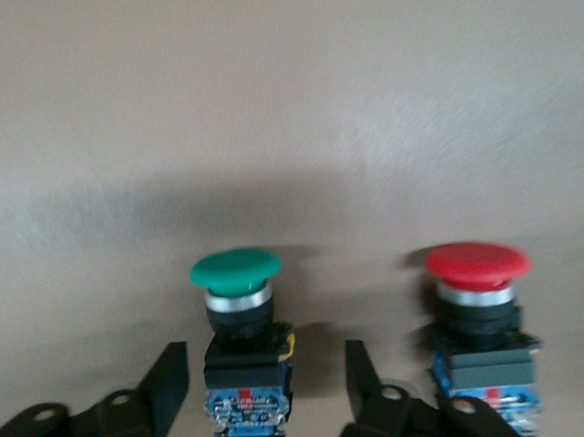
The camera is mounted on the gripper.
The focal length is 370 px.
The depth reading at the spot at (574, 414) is 173 millimeters.
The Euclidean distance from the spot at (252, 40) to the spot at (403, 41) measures 65 millimeters.
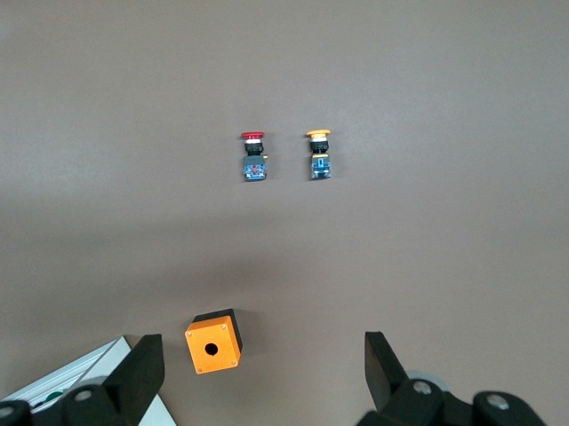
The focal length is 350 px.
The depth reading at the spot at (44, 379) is 591 millimeters.
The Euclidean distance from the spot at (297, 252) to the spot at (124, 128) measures 362 millimeters.
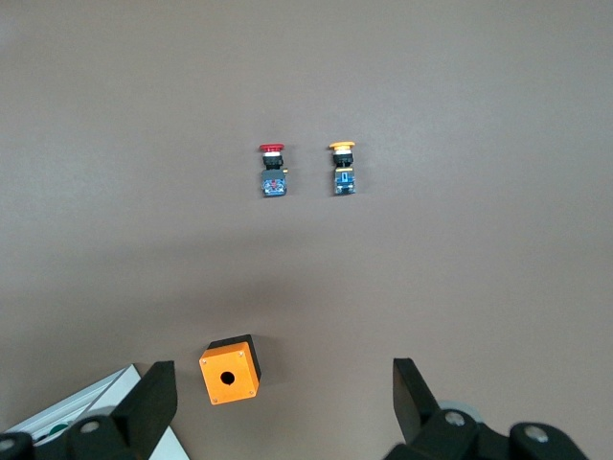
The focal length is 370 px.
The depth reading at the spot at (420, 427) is 113 millimeters.
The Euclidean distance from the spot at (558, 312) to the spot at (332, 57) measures 546 millimeters.
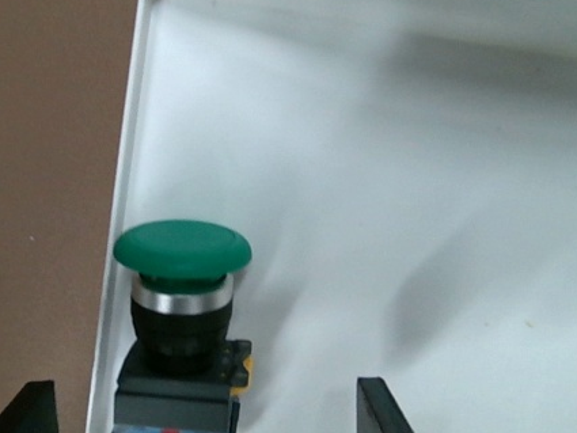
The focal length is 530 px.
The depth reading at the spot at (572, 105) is 224 millimeters.
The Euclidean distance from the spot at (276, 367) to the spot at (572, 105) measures 170 millimeters.
